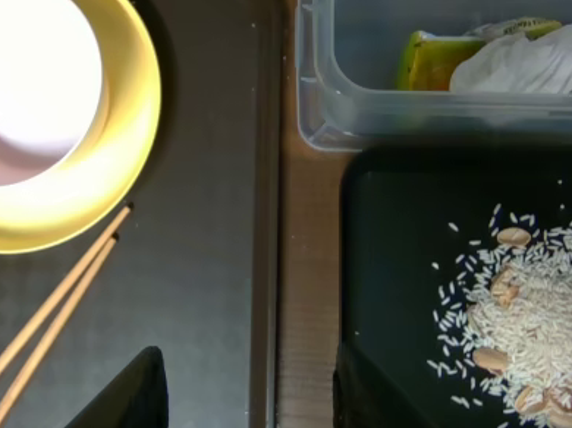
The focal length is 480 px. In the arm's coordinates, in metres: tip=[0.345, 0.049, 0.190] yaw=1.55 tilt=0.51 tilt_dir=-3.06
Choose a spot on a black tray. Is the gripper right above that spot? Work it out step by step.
Black tray: at (392, 245)
Going straight down, the gripper lands at: (261, 295)
Offset right in the image ≈ 0.078 m
Offset up in the image ≈ 0.031 m
Image right, in the arm's axes = (cos(yaw), sin(yaw)) = (cos(1.55), sin(1.55)) = (0.021, 1.000)
Image up, in the arm's axes = (-sin(yaw), cos(yaw)) = (-1.000, 0.021)
Move = offset right × image right + offset up × image up = 0.078 × (0.021, 1.000) + 0.031 × (-1.000, 0.021) = (-0.029, 0.079) m
Goal = tip + move = (0.345, 0.049) + (-0.029, 0.079) = (0.316, 0.128) m
Length of the move = √((-0.029)² + 0.079²) = 0.084 m
Lined up (within 0.02 m)? 0.084 ≥ 0.02, so no
